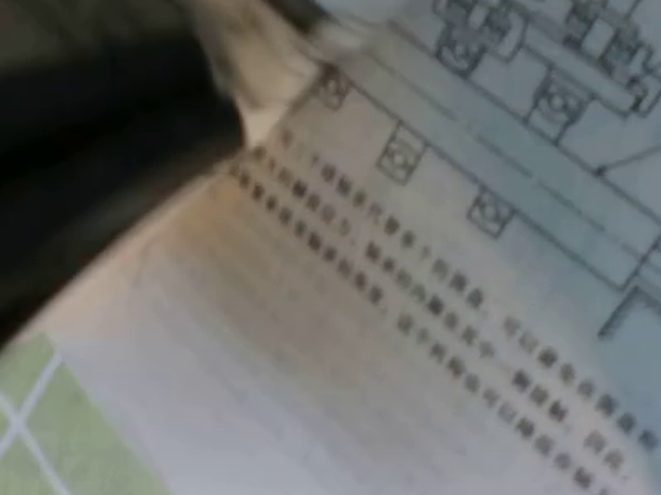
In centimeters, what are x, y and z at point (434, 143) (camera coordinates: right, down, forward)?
(1.5, -1.5, 14.7)

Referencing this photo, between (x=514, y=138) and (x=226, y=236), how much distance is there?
5.5cm

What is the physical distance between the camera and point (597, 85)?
5.24 inches

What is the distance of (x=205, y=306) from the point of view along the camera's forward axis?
17.6 centimetres

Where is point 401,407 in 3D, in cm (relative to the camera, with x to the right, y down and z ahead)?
(1.1, 2.5, 15.5)

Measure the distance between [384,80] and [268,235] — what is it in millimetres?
33

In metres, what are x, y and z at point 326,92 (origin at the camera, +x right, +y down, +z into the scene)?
(-0.001, -0.024, 0.158)

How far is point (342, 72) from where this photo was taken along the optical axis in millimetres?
156

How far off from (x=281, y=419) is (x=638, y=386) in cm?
6.3

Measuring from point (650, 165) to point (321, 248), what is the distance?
0.054 metres

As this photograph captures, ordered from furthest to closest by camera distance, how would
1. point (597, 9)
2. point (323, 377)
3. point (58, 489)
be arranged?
point (58, 489) → point (323, 377) → point (597, 9)

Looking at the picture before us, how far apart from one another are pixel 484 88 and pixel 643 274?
3.4 centimetres

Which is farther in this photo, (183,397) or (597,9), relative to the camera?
(183,397)

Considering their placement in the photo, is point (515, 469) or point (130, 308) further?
point (130, 308)

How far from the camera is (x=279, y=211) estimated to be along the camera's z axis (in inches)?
6.49

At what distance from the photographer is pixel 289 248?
0.539 feet

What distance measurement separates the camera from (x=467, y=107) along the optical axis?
144 millimetres

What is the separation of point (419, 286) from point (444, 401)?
18mm

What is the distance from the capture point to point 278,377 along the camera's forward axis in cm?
16.8

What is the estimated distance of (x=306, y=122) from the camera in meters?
0.160

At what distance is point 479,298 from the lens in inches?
5.72

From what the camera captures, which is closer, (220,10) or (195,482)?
(220,10)

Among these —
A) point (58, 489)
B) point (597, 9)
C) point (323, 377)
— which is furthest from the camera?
point (58, 489)
